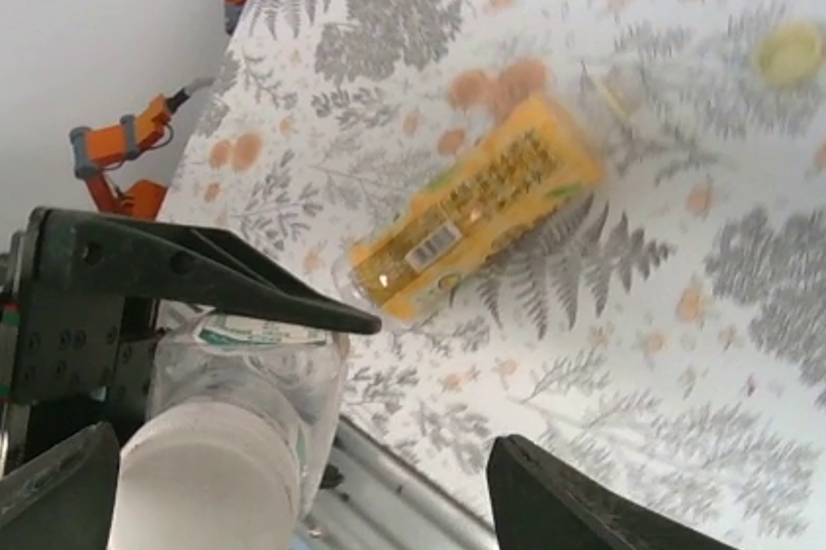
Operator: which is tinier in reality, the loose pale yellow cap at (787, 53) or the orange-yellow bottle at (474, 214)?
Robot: The loose pale yellow cap.
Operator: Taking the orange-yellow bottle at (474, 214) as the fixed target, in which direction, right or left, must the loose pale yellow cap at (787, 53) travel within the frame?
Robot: Left.
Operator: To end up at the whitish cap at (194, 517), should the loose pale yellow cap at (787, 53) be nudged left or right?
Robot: Left.
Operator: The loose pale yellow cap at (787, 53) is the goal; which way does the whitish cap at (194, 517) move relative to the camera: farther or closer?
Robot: Farther.
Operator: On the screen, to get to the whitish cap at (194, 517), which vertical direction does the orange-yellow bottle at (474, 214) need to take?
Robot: Down.
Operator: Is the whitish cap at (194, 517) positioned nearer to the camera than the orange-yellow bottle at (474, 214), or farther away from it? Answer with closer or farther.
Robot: Closer.
